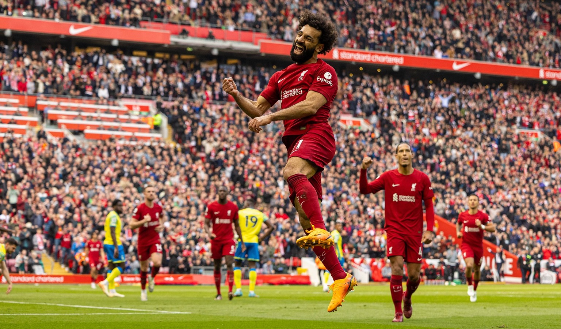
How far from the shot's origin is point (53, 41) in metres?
41.3

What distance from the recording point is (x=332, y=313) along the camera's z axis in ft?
43.0

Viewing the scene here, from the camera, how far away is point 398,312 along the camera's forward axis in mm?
11508

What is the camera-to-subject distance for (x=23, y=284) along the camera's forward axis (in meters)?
25.6

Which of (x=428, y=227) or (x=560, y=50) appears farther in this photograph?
(x=560, y=50)

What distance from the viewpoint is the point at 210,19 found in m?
44.3

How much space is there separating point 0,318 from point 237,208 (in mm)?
8119

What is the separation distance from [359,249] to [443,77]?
2311 centimetres

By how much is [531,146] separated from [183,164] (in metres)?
23.7

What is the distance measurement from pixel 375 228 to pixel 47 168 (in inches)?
598

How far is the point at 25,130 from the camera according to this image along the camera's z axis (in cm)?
3441

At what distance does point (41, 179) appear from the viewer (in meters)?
29.4

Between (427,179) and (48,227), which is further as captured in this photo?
(48,227)

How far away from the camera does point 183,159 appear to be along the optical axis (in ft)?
114

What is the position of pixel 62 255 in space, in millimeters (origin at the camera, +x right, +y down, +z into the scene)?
(-8195, 3429, 27391)

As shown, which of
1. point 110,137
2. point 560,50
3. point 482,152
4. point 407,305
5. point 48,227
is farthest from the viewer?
point 560,50

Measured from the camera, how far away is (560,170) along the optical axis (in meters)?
44.9

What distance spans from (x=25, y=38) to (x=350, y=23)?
20744 mm

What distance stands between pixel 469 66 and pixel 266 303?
3780 cm

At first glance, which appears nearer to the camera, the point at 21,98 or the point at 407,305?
the point at 407,305

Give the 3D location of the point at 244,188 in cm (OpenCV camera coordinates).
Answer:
(-170, 112, 3444)

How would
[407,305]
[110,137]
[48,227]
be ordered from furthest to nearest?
[110,137]
[48,227]
[407,305]

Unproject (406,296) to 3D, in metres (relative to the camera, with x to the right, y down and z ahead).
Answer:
(2.09, 2.19, 12.09)
